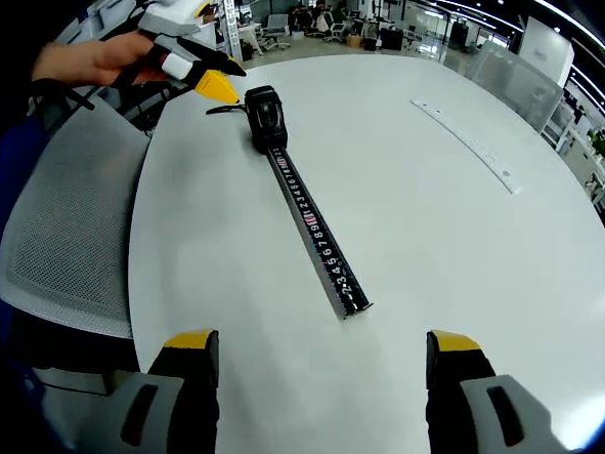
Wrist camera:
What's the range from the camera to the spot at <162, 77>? Somewhere near 17.2 cm.
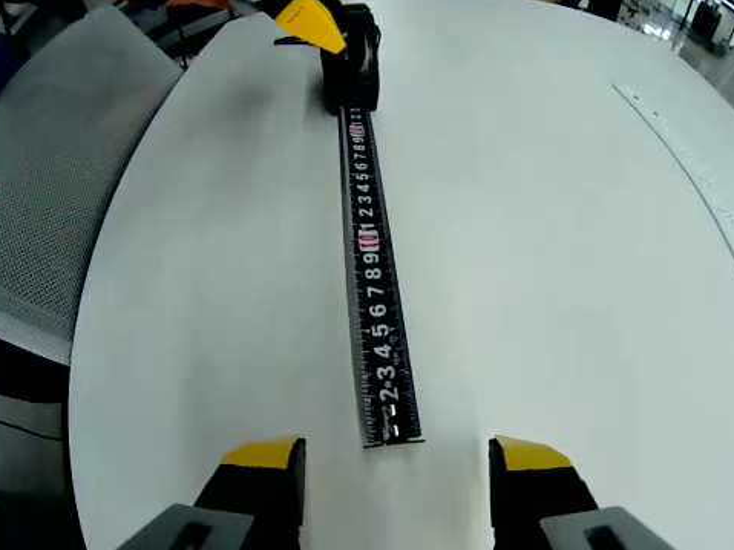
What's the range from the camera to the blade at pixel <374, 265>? Somewhere near 16.3 cm.
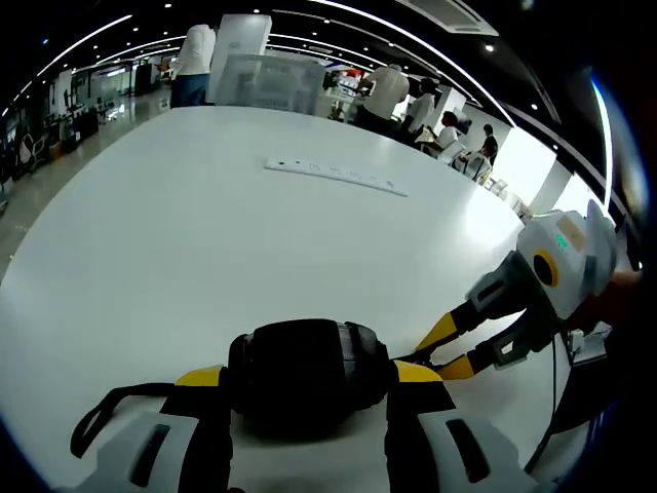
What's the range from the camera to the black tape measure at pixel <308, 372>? Somewhere near 8.0 cm.
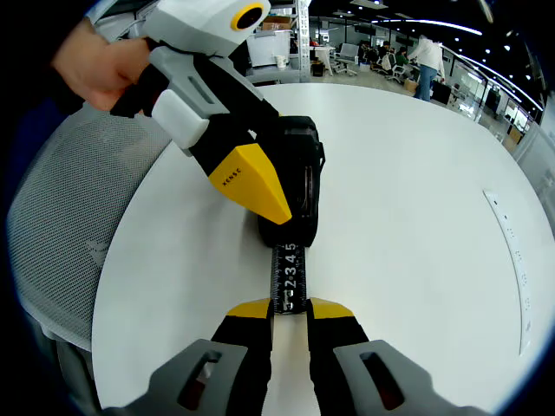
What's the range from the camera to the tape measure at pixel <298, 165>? Somewhere near 11.2 cm.
